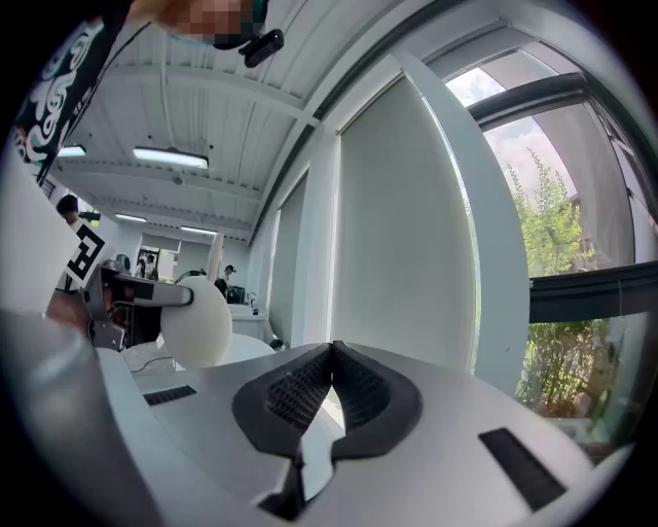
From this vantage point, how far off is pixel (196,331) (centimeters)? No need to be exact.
18 cm
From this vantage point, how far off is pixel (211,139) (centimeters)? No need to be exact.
155 cm
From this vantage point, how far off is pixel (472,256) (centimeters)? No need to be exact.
39 cm
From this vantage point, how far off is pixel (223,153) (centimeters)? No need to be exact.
185 cm
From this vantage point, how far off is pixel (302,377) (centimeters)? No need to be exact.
7 cm
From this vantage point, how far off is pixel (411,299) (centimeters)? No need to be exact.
56 cm
